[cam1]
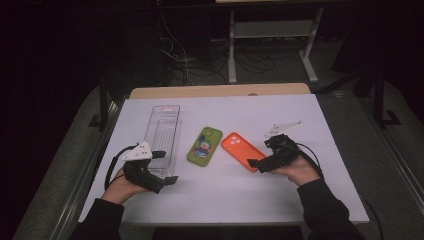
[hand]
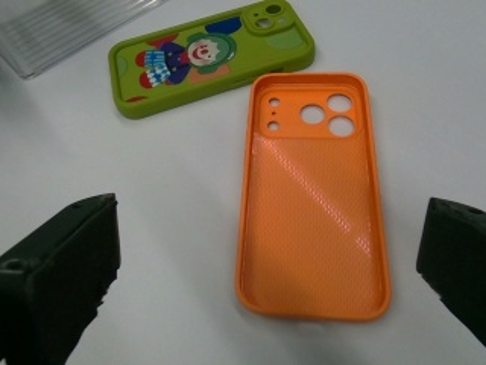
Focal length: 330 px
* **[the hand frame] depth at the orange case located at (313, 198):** 192 mm
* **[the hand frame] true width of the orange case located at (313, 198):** 77 mm
